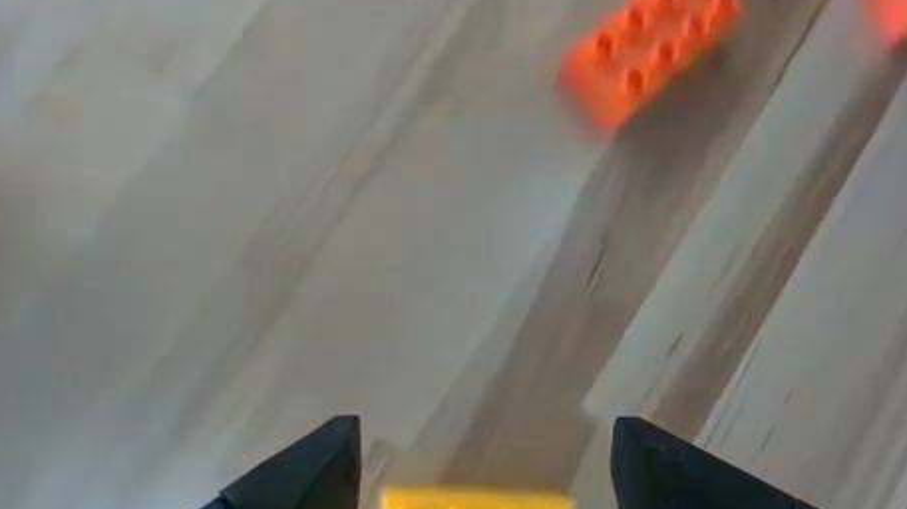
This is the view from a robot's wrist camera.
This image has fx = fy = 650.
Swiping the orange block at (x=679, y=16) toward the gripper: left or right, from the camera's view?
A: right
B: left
B
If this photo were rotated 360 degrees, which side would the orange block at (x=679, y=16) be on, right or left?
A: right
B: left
A
